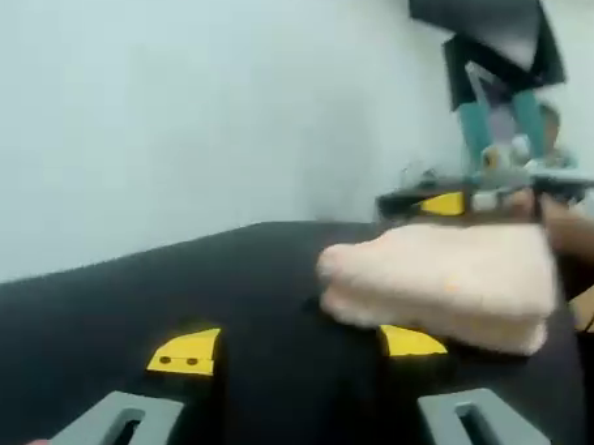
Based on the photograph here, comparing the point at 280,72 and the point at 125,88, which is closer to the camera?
the point at 125,88

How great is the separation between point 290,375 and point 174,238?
53.9 cm

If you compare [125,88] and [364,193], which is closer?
[125,88]

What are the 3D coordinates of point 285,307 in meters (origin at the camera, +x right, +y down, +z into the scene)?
(-0.011, 0.080, 0.254)

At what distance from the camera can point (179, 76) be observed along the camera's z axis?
1.901 feet

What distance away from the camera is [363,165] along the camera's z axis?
1123 millimetres

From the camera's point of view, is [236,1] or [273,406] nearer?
[273,406]

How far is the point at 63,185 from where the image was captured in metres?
0.41

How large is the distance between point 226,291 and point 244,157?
51.2 centimetres

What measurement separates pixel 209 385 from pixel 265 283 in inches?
10.01

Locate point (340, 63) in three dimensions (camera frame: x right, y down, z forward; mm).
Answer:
(178, -656, 1000)

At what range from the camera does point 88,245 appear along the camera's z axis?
18.13 inches

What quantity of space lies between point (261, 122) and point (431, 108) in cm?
154.3

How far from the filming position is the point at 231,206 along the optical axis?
28.39 inches

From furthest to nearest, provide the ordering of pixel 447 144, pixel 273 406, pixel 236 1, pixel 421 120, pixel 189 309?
pixel 447 144, pixel 421 120, pixel 236 1, pixel 189 309, pixel 273 406

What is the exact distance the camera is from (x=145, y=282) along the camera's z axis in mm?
342

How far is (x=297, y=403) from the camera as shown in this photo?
13.1cm

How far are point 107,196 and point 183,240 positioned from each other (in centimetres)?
21.5

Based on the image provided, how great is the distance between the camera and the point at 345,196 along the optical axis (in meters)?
1.05

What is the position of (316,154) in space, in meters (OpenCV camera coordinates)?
(0.067, -0.233, 0.932)

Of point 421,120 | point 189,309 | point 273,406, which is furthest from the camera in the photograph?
point 421,120

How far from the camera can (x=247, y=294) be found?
291 mm

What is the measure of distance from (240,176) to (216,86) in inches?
10.19
